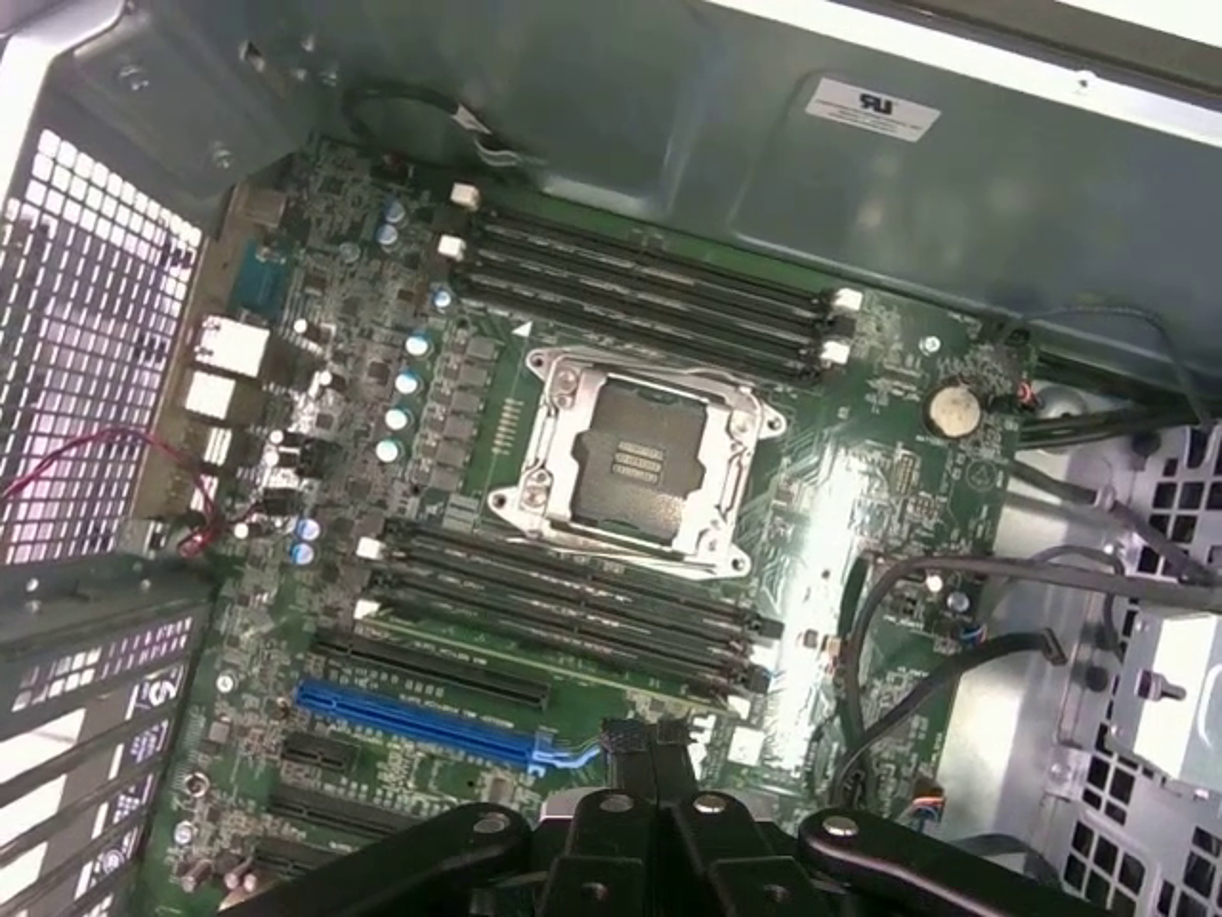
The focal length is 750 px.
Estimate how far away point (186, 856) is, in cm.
28.4
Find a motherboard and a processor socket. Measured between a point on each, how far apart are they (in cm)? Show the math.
Motherboard: pixel (629, 554), depth ≈ 29.0 cm
Processor socket: pixel (629, 459), depth ≈ 29.1 cm
Gap across the image ≈ 3.7 cm
Depth gap = 29.1 − 29.0 = 0.1 cm
Straight-line distance = √(gap across the image² + depth gap²) = √(3.7² + 0.1²) = 3.7 cm
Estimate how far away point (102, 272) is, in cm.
21.1
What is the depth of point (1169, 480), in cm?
30.2
